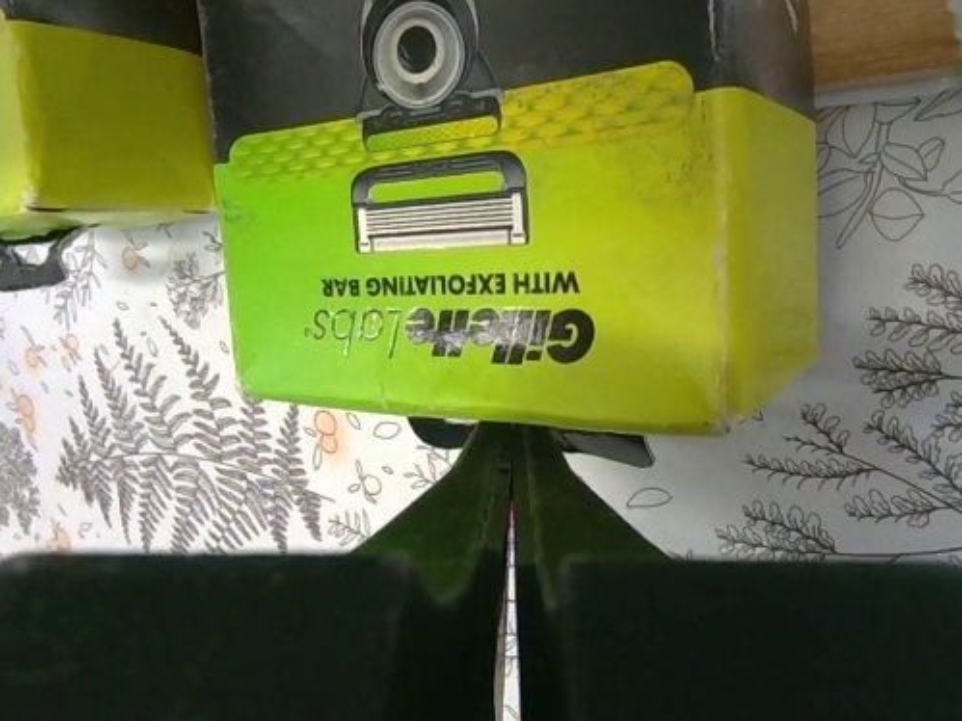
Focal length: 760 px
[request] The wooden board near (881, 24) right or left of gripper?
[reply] right
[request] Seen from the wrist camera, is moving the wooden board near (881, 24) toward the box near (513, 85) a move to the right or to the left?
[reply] left
